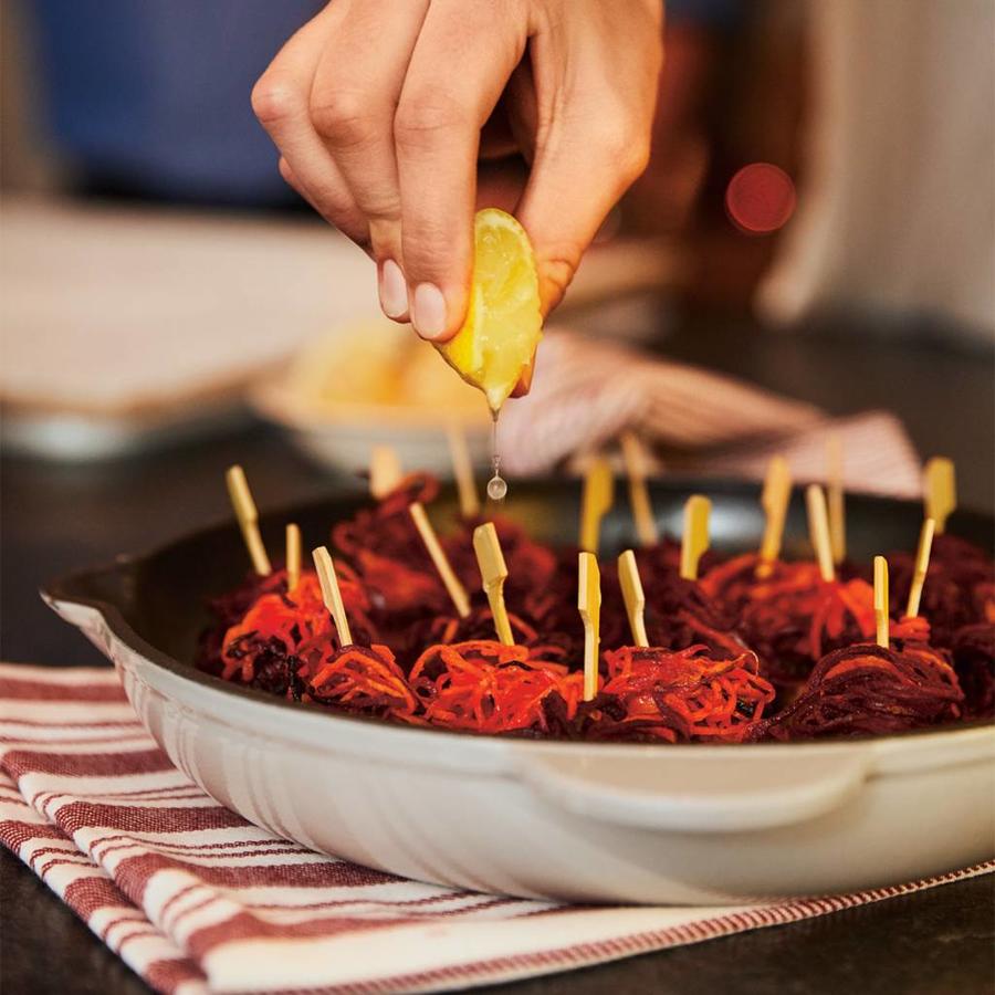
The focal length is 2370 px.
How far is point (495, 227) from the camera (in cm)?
76.4
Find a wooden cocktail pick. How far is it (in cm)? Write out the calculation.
Location: (589, 619)
Edge pixels: (588, 553), (592, 700)
Span in pixels = √((592 − 588)² + (700 − 553)²) = 147 px
Physical span ≈ 4.5 cm
Depth = focal length × physical span / span in pixels = 2370 × 4.5 / 147 = 72.6 cm
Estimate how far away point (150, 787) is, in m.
0.79
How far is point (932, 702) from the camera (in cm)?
71.0
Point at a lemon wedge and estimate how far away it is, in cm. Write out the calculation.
Location: (499, 310)
Edge pixels: (492, 409), (505, 215)
Span in pixels = √((505 − 492)² + (409 − 215)²) = 194 px
Physical span ≈ 6.3 cm
Depth = focal length × physical span / span in pixels = 2370 × 6.3 / 194 = 77.0 cm
